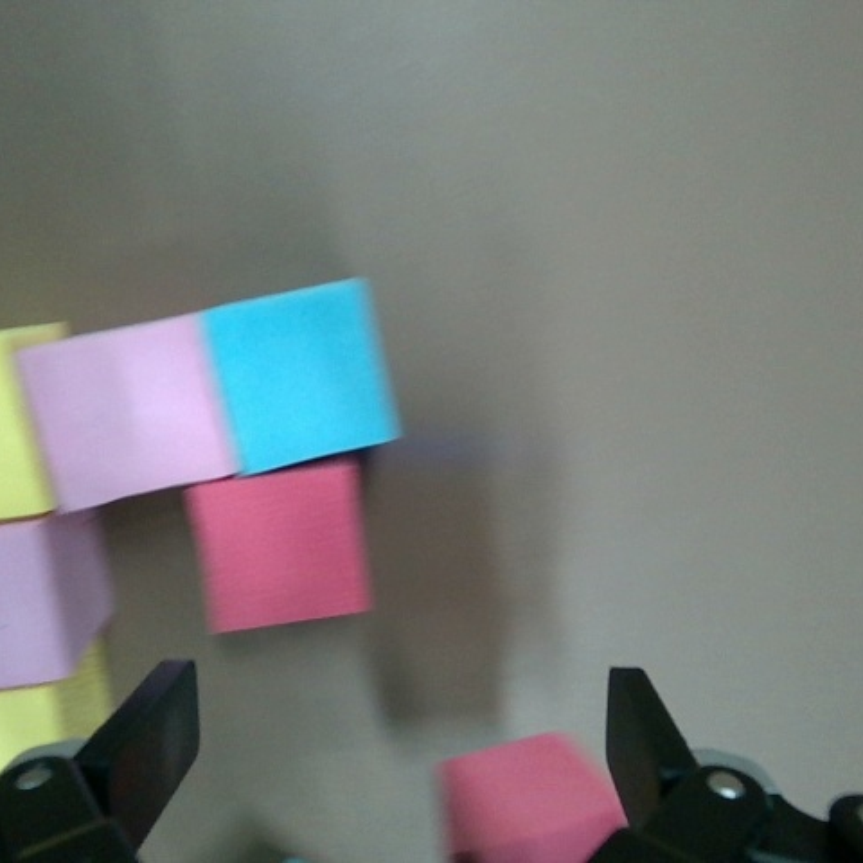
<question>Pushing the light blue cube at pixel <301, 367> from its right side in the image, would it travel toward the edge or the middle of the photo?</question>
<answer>the edge</answer>
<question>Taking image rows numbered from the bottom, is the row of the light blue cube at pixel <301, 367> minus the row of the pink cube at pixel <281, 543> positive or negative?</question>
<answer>positive</answer>
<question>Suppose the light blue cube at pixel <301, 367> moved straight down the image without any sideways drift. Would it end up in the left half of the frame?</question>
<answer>yes</answer>
